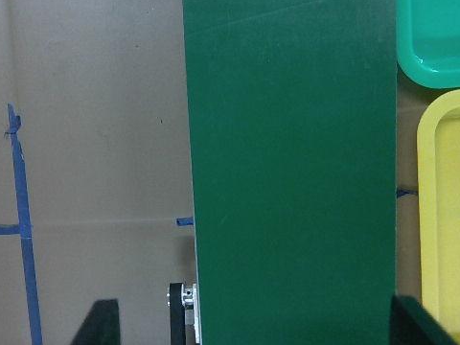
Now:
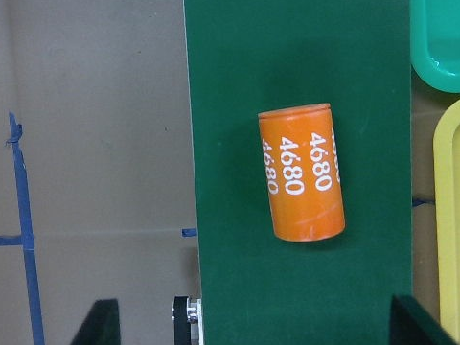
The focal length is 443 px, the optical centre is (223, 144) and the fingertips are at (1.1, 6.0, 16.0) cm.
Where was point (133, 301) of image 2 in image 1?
[129, 289]
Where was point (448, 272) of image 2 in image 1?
[430, 260]
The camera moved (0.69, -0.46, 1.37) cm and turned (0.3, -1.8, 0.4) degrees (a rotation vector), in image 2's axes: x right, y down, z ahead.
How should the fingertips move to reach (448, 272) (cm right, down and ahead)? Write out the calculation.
In image 1: (430, 260)
Lens distortion: small
Without the rotation = (430, 260) rotated by (-0.3, 1.8, -0.4) degrees = (448, 263)
Shift in y = 263 - 272 = -9 px, too small to triangulate
Depth: about 35.3 cm
Right of the camera = (x - centre x) * depth / focal length = (448 - 223) * 35.3 / 443 = 17.9 cm
Down from the camera = (y - centre y) * depth / focal length = (272 - 144) * 35.3 / 443 = 10.2 cm
Offset = (right, down, depth) - fingertips = (17.9, 10.2, 35.3) - (1.1, 6.0, 16.0) = (16.8, 4.2, 19.3) cm
Between the fingers? no
